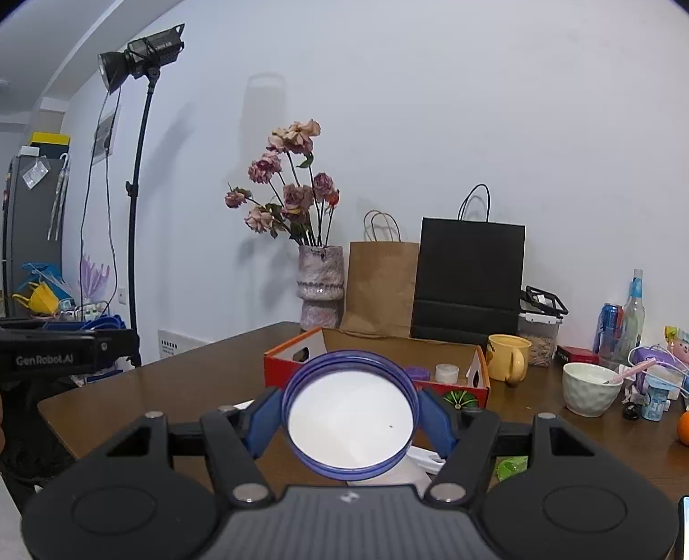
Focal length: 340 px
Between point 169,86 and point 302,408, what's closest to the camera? point 302,408
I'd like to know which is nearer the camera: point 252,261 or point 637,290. point 637,290
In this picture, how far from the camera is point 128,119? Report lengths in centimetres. 151.5 centimeters
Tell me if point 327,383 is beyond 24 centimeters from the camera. no
